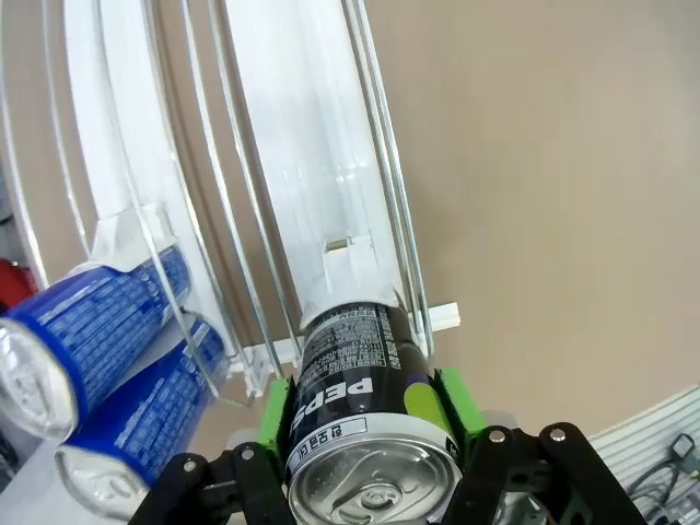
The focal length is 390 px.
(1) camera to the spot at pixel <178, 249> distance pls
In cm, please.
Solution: 22.6
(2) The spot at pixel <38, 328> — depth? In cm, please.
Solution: 10.6
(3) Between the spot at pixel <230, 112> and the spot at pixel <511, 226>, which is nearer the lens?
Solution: spot at pixel <230, 112>
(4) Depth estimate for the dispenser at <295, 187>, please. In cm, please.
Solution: 22.0
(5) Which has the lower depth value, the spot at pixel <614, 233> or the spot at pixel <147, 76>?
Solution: spot at pixel <147, 76>
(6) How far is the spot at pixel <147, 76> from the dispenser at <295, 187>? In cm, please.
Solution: 11.9
